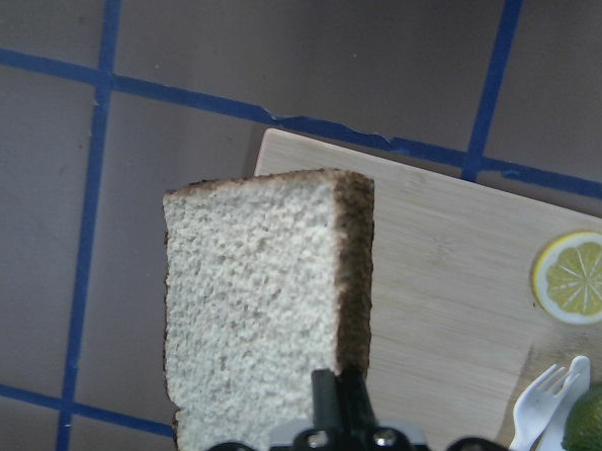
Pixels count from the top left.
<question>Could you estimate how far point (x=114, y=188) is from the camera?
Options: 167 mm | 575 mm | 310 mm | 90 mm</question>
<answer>310 mm</answer>
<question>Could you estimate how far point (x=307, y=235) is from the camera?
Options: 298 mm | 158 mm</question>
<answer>158 mm</answer>
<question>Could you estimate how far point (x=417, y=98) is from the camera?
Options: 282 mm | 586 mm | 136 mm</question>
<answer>282 mm</answer>
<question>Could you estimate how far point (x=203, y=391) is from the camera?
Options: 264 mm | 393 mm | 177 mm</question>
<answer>177 mm</answer>
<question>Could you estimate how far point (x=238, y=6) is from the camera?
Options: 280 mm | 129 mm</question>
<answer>280 mm</answer>
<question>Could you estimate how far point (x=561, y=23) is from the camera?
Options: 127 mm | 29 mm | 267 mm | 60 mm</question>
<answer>267 mm</answer>
